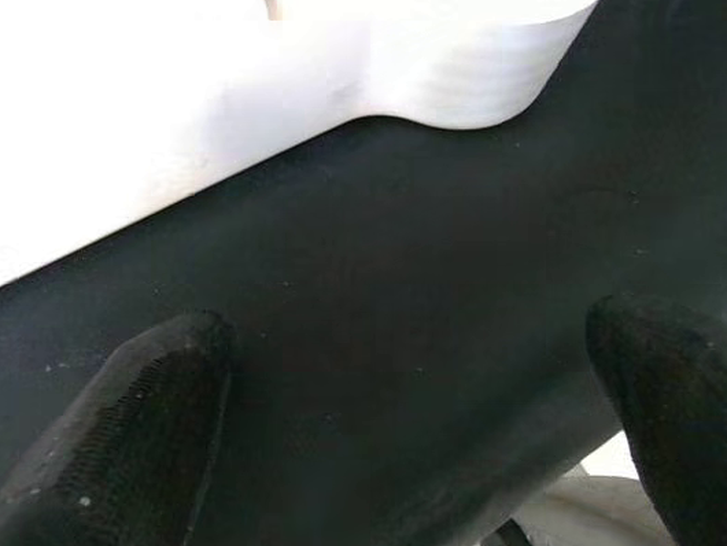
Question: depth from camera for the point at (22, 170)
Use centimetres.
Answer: 10.2cm.

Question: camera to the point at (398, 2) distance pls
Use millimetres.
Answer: The depth is 116mm.

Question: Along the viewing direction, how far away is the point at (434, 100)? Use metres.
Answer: 0.136m, roughly.

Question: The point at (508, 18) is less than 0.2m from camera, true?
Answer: Yep.

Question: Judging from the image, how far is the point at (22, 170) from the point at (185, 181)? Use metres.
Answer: My estimate is 0.031m.

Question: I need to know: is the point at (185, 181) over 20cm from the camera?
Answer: Nope.

